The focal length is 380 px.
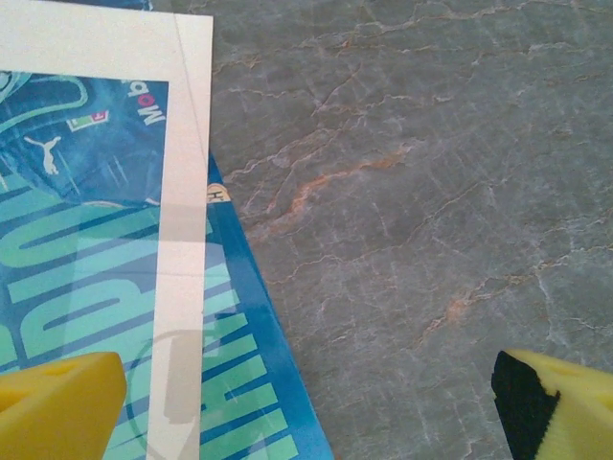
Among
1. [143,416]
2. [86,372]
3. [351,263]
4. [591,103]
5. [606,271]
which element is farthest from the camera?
[591,103]

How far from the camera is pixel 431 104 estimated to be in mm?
255

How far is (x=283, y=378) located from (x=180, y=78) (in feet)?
0.610

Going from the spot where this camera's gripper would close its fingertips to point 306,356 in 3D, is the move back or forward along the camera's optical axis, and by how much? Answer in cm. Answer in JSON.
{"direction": "forward", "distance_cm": 11.0}

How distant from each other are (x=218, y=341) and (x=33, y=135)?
0.507 ft

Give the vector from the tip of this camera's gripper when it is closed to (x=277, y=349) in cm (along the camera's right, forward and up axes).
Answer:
(-1.4, 10.7, -2.8)

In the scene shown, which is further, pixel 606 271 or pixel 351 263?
pixel 606 271

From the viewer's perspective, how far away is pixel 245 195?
22.1cm

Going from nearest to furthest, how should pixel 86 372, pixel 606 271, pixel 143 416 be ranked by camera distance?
pixel 86 372 → pixel 143 416 → pixel 606 271

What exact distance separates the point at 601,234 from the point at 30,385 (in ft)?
1.021

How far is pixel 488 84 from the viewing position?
266 mm

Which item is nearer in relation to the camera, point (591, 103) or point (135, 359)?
point (135, 359)

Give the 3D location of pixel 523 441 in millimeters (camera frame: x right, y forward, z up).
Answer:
(48, 81, -46)

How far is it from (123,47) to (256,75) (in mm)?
82

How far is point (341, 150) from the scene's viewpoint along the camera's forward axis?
0.777 feet

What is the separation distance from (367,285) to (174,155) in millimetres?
134

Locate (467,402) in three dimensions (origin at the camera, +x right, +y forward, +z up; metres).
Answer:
(0.094, 0.211, -0.097)

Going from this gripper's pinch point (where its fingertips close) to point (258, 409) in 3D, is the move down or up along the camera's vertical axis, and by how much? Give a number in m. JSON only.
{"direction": "down", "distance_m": 0.057}

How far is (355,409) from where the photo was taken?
0.201m

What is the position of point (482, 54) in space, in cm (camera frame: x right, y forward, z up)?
(13.2, 27.2, 12.9)

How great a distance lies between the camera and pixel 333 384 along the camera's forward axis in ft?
0.665

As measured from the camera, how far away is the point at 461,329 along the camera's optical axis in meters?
0.220

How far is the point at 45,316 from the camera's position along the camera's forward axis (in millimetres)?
188

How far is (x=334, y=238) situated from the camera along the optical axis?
0.223 m

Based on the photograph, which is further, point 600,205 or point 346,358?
point 600,205

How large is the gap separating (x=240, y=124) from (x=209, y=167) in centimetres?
3.5

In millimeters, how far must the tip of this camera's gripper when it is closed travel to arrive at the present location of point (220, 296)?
118
